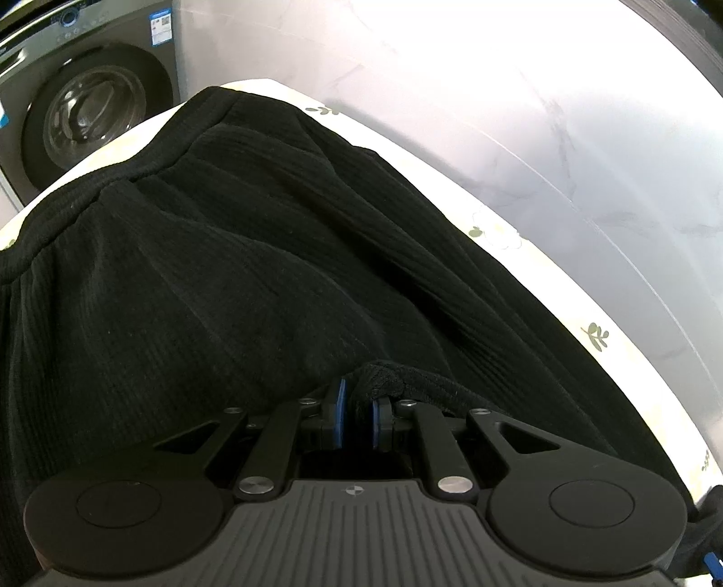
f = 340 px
<question>Which is at a greater distance from the camera, point (160,86) or point (326,180)?</question>
<answer>point (160,86)</answer>
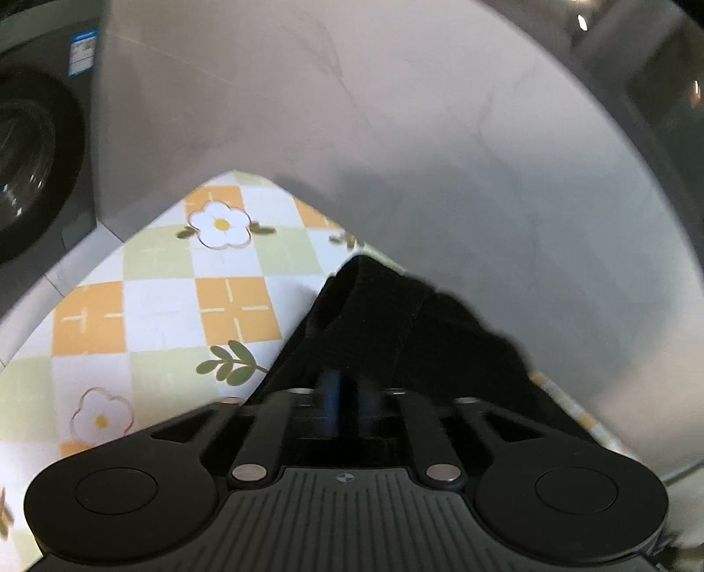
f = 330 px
<question>Which is at a greater distance from the camera, point (152,237) or point (427,556)?</question>
<answer>point (152,237)</answer>
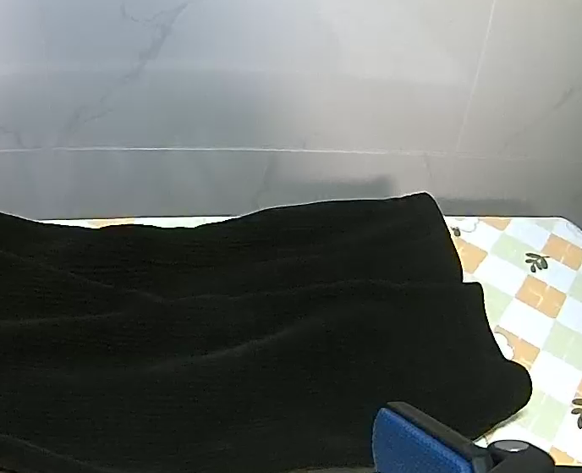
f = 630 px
<question>Which is at a greater distance from the camera, point (487,277) or point (448,77)?</question>
<answer>point (448,77)</answer>
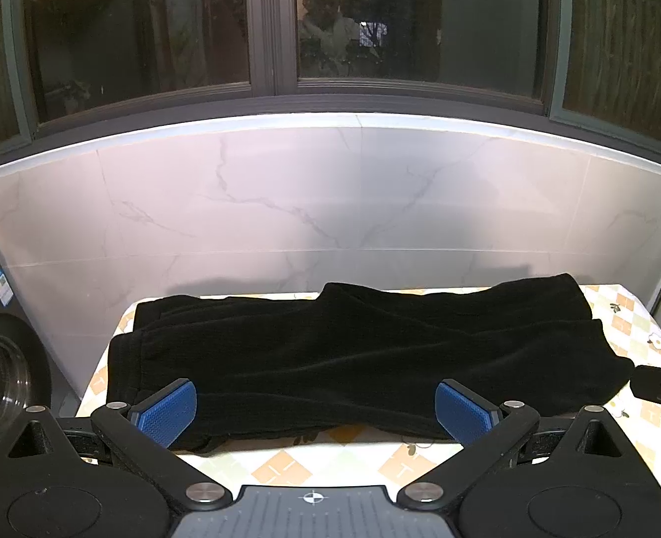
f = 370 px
<question>Which is at a greater distance from the camera, point (58,149) or point (324,293)?</question>
<answer>point (58,149)</answer>
